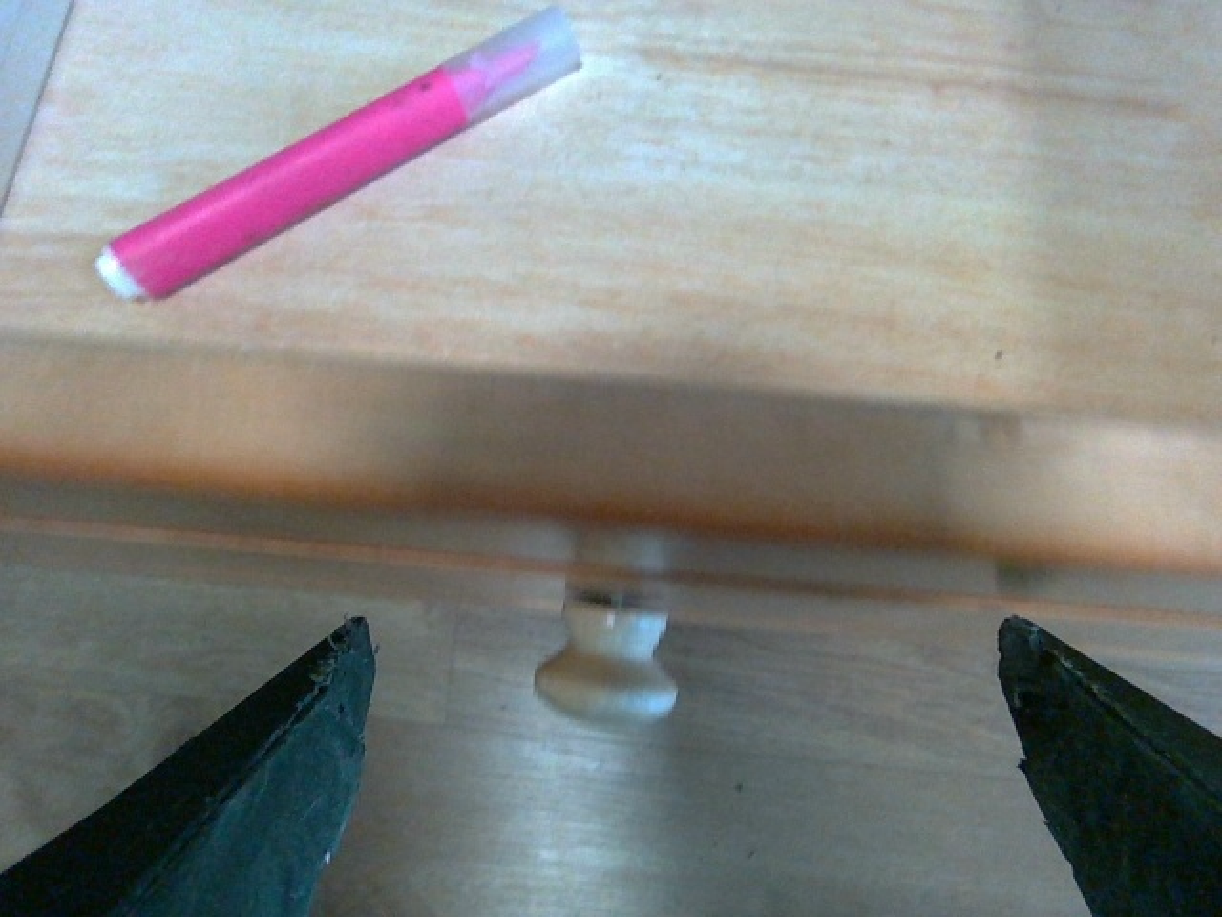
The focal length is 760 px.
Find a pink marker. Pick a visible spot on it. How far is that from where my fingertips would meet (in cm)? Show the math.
Where the fingertips would meet: at (672, 638), depth ≈ 10.0 cm
Pink marker: at (335, 155), depth ≈ 17.9 cm
Ahead = object depth - fingertip depth = 17.9 - 10.0 = 7.9 cm
Right of the fingertips ≈ -7.3 cm
Down from the fingertips ≈ -9.6 cm
Distance = sqrt(ahead^2 + right^2 + down^2) = sqrt(7.9^2 + (-7.3)^2 + (-9.6)^2) = 14.4 cm
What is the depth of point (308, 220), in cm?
18.4
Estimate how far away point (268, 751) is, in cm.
7.5
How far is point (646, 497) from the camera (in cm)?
6.7
